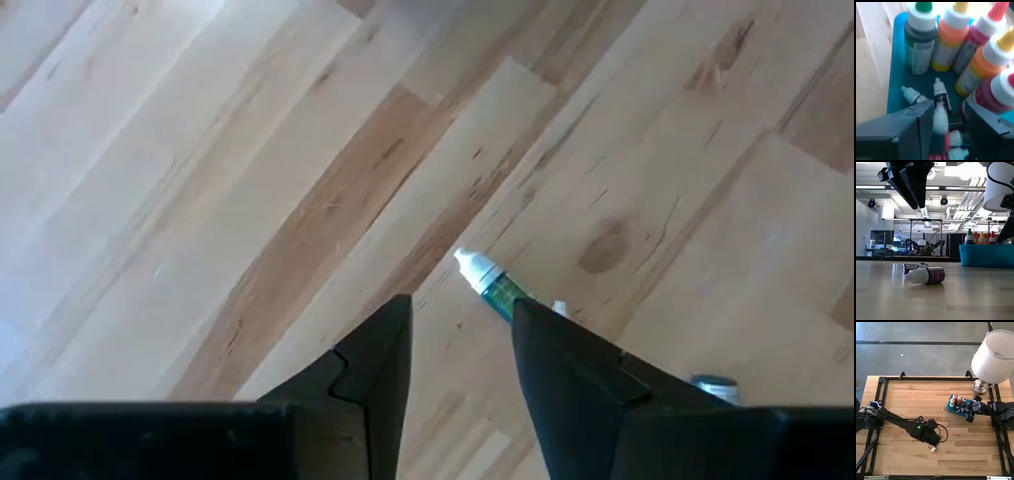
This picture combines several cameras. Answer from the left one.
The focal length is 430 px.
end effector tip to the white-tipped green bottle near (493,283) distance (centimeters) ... 11.5
